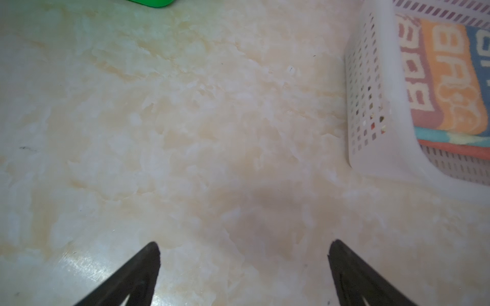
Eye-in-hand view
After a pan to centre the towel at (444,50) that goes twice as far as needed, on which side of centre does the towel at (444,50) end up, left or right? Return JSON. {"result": "left"}
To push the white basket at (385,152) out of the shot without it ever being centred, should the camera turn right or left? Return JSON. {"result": "left"}
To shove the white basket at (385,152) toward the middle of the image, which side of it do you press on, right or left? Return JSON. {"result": "right"}
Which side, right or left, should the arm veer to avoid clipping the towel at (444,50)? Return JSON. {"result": "left"}
